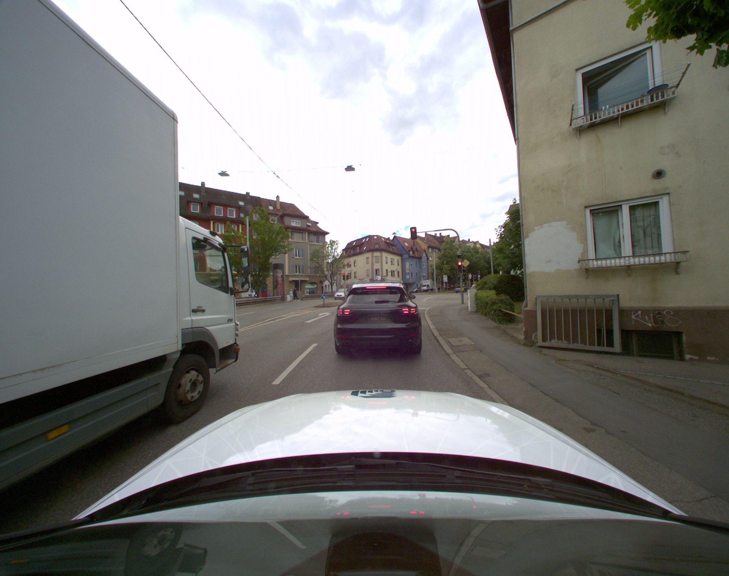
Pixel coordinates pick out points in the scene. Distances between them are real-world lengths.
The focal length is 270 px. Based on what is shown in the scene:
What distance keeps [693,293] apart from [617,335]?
1.33m

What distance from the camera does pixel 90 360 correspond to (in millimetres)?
1987

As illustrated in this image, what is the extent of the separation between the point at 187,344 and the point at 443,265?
65155 millimetres

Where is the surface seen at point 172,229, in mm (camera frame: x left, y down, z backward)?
(2278, -654, -3153)

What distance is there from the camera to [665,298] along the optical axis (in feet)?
16.7

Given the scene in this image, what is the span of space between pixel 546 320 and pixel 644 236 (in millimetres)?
2367

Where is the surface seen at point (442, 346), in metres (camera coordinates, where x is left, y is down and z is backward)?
(-1.81, 1.46, -6.78)

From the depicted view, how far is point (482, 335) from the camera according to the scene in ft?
24.1

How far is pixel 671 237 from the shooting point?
16.6 ft

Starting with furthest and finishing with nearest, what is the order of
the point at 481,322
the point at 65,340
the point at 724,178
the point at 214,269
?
the point at 481,322
the point at 724,178
the point at 214,269
the point at 65,340

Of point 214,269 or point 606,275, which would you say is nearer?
point 214,269

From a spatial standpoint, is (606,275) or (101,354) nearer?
(101,354)

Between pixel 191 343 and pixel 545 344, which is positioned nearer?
pixel 191 343

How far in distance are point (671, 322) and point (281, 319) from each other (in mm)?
12857

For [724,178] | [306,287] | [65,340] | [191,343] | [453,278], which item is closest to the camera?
[65,340]

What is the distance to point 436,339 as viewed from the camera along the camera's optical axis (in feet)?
25.2

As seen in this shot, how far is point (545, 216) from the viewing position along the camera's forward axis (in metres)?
6.17

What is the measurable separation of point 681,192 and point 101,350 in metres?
8.57

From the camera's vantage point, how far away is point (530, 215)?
6344 mm

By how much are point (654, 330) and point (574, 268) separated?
1740mm

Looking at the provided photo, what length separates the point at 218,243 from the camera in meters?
3.99

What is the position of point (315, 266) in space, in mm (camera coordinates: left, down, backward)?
(11324, -4145, -57400)

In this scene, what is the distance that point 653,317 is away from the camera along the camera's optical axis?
509 cm
